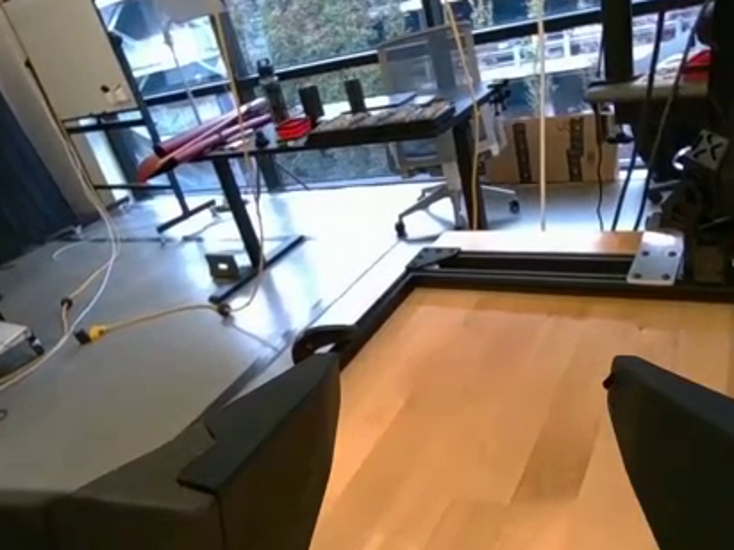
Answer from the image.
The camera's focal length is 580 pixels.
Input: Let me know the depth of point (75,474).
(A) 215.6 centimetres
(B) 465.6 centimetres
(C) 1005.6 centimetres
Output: A
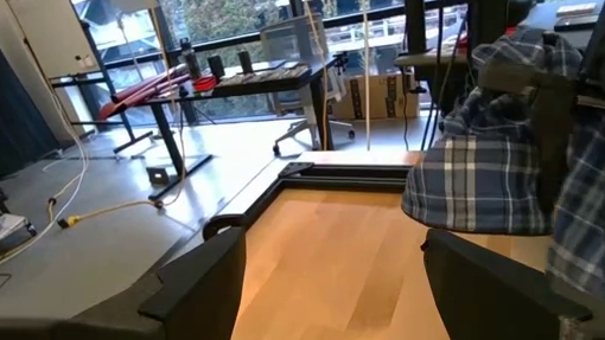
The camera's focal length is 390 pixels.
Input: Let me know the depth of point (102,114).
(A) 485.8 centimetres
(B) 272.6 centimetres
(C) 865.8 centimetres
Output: B
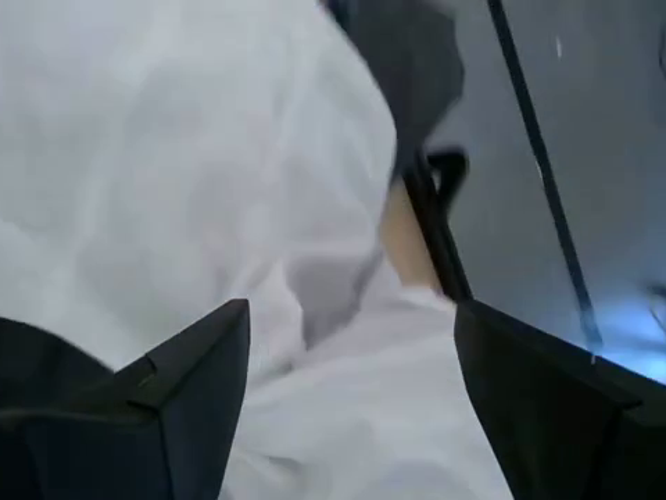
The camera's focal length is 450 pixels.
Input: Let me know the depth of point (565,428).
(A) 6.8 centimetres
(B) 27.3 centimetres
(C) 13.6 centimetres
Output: A
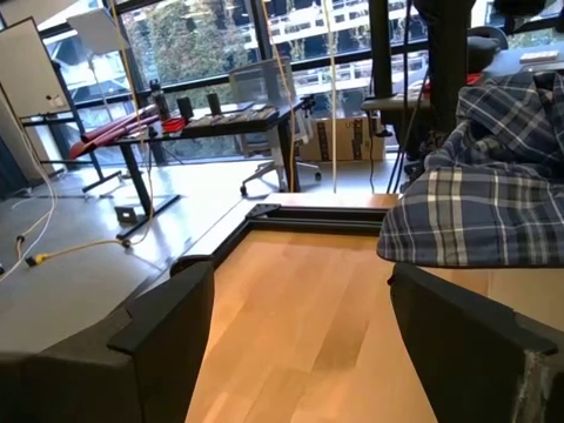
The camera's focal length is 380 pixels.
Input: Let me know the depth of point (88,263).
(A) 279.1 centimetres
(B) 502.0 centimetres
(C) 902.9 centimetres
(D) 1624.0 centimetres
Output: A
